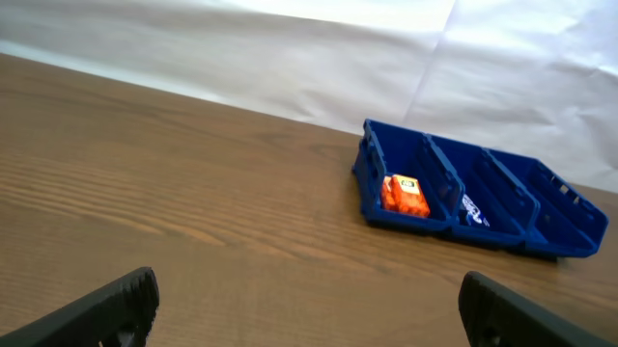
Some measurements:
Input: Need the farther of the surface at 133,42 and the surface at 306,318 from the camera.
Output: the surface at 133,42
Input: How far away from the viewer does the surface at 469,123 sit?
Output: about 58.7 cm
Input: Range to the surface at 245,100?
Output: about 58.1 cm
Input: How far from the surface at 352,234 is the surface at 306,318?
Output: about 12.9 cm
